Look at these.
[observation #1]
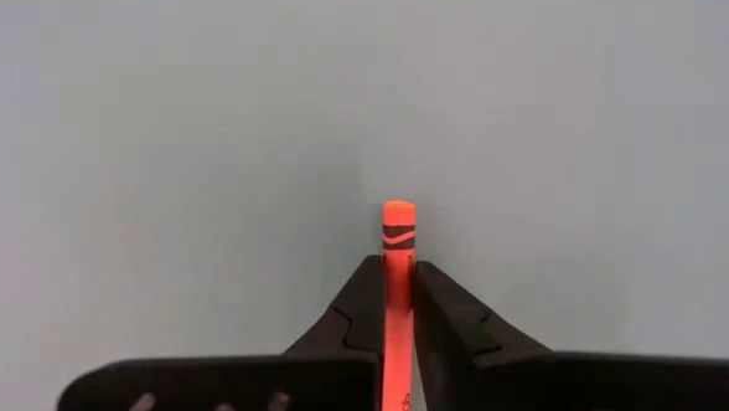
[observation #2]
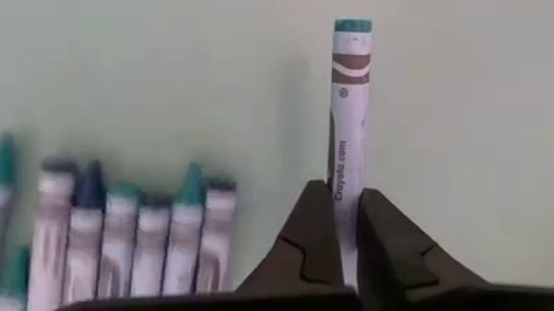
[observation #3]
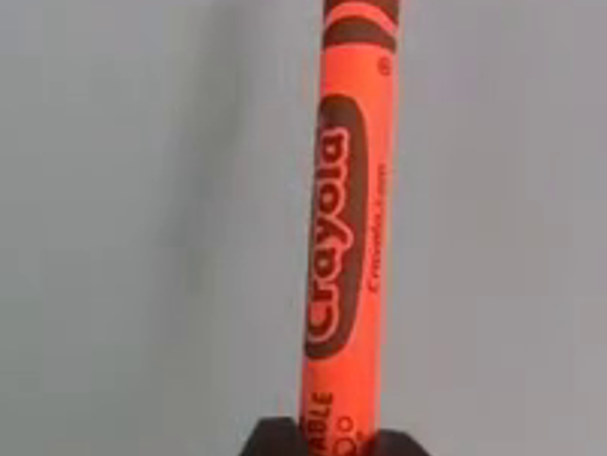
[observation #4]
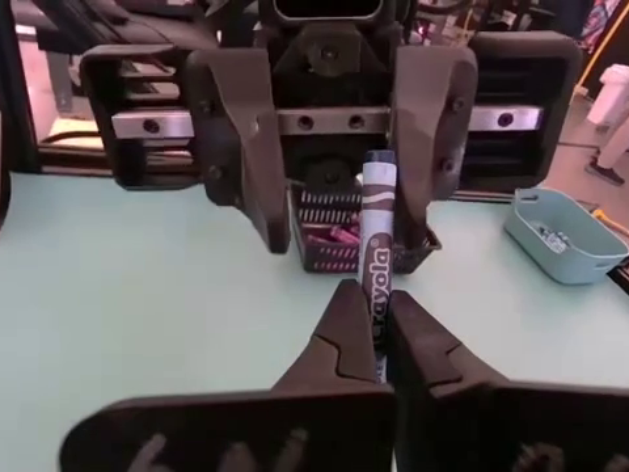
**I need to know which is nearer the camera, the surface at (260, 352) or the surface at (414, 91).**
surface at (414, 91)

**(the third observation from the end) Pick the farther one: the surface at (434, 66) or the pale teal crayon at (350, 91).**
surface at (434, 66)

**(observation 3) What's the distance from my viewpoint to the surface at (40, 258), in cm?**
12.9

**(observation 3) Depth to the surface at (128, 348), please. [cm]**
13.6

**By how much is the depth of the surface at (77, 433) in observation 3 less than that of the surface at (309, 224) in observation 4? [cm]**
35.7

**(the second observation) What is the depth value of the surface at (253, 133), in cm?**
12.9

